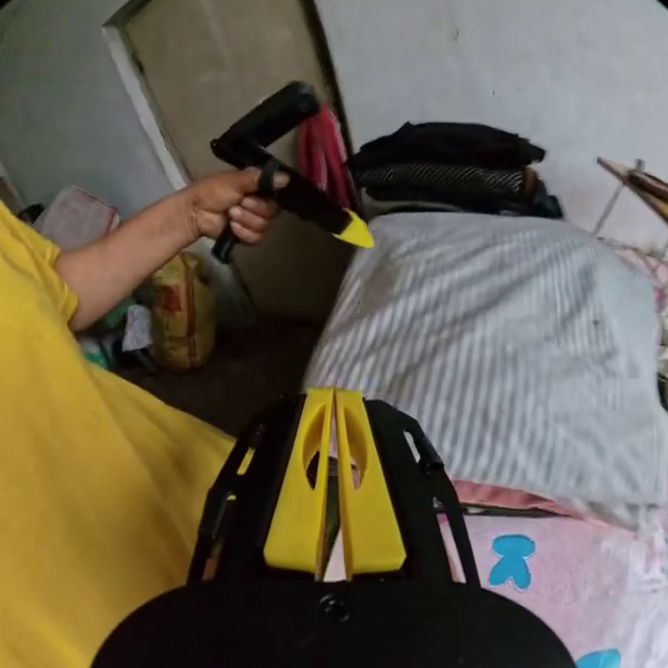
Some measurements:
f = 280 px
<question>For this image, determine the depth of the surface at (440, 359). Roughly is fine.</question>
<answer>~9 inches</answer>
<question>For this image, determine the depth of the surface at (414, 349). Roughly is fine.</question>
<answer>~9 inches</answer>
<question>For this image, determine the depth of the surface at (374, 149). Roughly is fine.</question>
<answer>~28 inches</answer>
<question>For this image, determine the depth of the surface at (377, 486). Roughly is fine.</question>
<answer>~3 inches</answer>
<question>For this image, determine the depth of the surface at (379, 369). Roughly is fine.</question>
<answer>~9 inches</answer>
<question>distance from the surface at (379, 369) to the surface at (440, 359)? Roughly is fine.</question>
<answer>~2 inches</answer>
